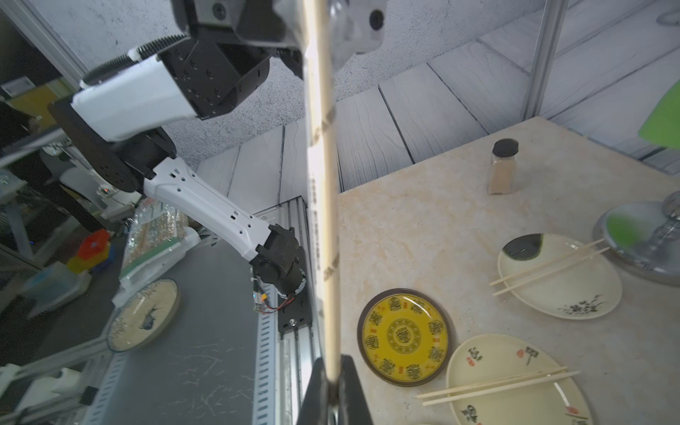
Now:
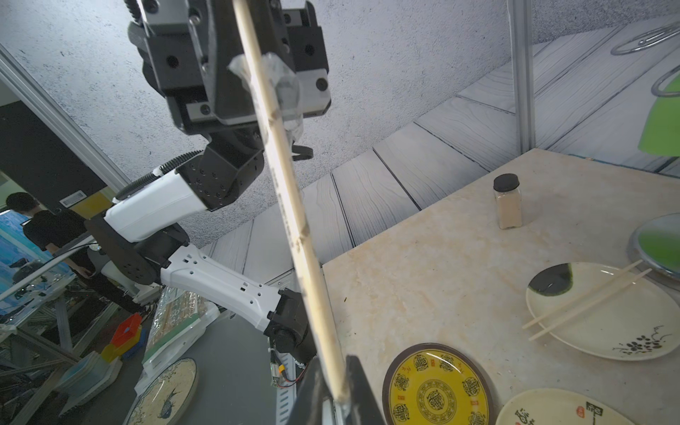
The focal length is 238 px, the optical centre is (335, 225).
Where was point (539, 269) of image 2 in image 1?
[515, 236]
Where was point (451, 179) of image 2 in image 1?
[450, 135]
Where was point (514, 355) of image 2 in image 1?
[477, 305]
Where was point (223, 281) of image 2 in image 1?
[211, 209]
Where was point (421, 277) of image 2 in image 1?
[406, 229]
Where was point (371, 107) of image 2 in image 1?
[384, 36]
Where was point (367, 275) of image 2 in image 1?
[353, 220]
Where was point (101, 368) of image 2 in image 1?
[69, 279]
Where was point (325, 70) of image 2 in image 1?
moved
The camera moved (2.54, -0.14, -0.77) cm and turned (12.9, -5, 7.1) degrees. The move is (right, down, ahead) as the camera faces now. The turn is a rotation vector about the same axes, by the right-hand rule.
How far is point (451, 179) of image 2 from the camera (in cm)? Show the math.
Match in image 1: (450, 135)
Lens distortion: small
With the camera's turn undone = (450, 135) rotated by (-12.9, 5, -7.1) degrees = (460, 176)
Shift in x = 460 - 451 = 9 px, too small to triangulate
Depth by eye ≈ 71.7 cm
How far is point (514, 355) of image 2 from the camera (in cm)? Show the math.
Match in image 1: (477, 305)
Lens distortion: small, but non-square pixels can throw off triangulation
Depth by eye ≈ 35.0 cm
